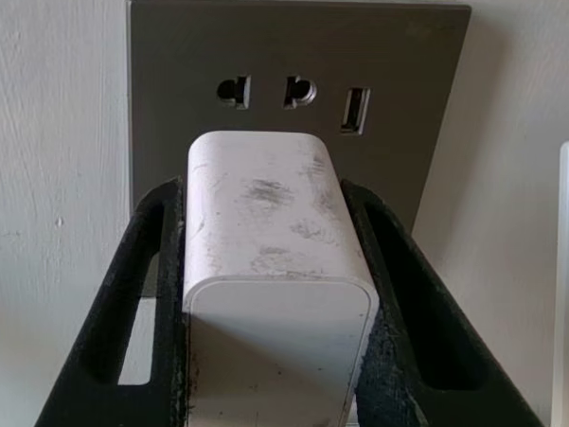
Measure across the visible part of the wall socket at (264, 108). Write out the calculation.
Physical size ≈ 8.4 cm
Endpoints: (130, 104), (442, 115)
Size in the image = √((442 - 130)² + (115 - 104)²) = 312 px
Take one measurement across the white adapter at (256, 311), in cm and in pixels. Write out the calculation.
Physical size ≈ 2.9 cm
Endpoints: (186, 311), (376, 311)
Size in the image = 376 - 186 = 190 px
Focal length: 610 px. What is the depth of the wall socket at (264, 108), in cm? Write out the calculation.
Distance from the camera = focal length × physical size / size in the image = 610 × 8.4 / 312 = 16.4 cm
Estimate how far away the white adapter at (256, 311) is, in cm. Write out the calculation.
Distance from the camera = focal length × physical size / size in the image = 610 × 2.9 / 190 = 9.3 cm
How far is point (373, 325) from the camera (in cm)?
9.6
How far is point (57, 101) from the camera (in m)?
0.160
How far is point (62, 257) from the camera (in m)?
0.186
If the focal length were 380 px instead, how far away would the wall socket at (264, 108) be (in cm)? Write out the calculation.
Distance from the camera = focal length × physical size / size in the image = 380 × 8.4 / 312 = 10.2 cm
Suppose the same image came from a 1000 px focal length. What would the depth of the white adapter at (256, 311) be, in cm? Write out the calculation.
Distance from the camera = focal length × physical size / size in the image = 1000 × 2.9 / 190 = 15.3 cm
